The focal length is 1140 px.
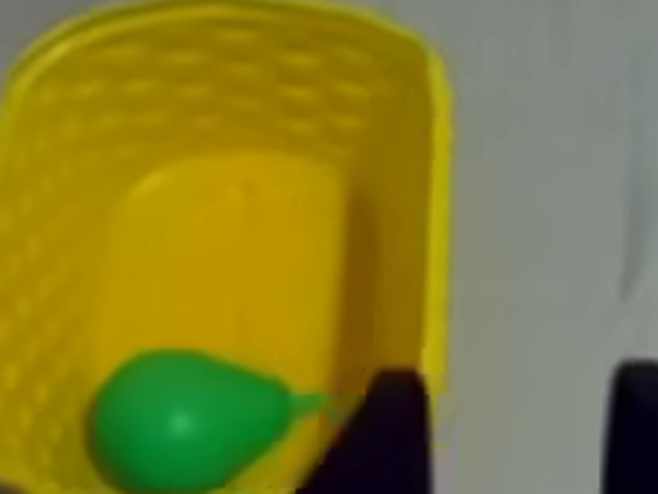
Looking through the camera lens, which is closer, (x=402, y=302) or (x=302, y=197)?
(x=402, y=302)

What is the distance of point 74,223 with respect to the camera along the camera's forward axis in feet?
1.754

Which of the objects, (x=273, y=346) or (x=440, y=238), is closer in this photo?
(x=440, y=238)

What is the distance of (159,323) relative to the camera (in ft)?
1.784

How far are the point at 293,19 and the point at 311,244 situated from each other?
11.7 centimetres

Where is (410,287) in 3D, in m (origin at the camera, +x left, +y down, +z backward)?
(-0.032, 0.016, -0.448)

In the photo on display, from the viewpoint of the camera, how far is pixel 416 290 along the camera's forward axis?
43.8 centimetres

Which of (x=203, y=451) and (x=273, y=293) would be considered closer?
(x=203, y=451)

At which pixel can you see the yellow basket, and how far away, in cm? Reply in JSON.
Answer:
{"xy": [51, 185], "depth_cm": 51.3}

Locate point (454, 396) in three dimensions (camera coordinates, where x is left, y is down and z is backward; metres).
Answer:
(-0.058, 0.070, -0.523)

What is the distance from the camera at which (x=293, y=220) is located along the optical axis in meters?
0.563

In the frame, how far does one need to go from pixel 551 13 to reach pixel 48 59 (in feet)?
0.950

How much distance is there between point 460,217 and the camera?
56.8 centimetres

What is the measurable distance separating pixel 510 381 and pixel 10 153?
24.9 cm

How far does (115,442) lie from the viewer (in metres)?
0.467

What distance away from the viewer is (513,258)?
1.819 ft

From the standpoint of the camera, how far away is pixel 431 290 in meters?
0.421

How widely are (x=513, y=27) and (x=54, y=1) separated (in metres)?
0.274
